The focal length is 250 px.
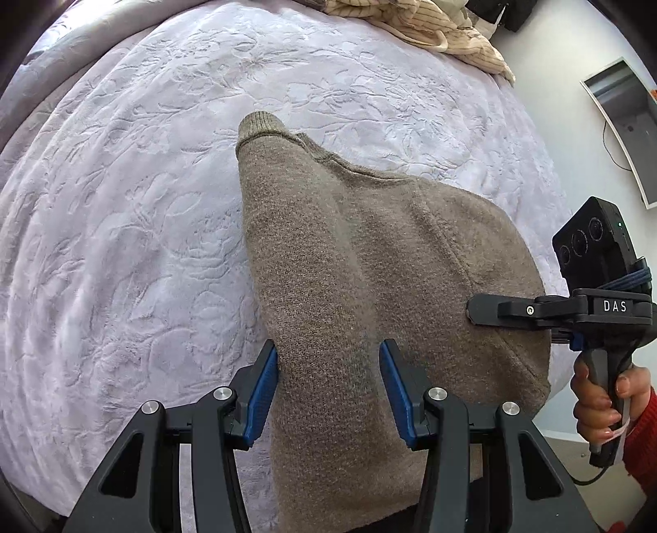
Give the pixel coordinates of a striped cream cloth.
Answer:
(423,24)

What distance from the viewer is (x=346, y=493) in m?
0.08

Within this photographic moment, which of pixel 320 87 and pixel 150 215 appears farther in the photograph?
pixel 320 87

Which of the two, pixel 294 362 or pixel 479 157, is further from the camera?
pixel 479 157

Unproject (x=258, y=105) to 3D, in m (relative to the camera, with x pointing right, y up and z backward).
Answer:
(-0.070, 0.169, -0.198)

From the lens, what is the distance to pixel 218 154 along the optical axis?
0.18 metres

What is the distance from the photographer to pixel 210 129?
178mm

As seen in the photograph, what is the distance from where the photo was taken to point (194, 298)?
153 millimetres

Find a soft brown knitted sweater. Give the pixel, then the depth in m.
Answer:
(369,262), 0.143 m

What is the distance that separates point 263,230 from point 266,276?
2.3 centimetres

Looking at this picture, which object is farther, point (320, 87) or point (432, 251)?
point (320, 87)

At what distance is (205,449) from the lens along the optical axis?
47 mm

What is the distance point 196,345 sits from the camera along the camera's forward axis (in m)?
0.15

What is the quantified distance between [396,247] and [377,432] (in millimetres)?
103

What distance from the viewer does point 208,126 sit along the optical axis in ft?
0.58

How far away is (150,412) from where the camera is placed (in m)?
0.06

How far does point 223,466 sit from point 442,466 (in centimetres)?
5.2

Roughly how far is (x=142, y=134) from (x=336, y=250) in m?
0.22

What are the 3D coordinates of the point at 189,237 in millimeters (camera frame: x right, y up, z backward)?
(-102, 29, -161)

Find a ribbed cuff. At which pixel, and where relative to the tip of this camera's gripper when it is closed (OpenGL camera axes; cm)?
[260, 124], offset (-4.6, 13.7, -1.1)
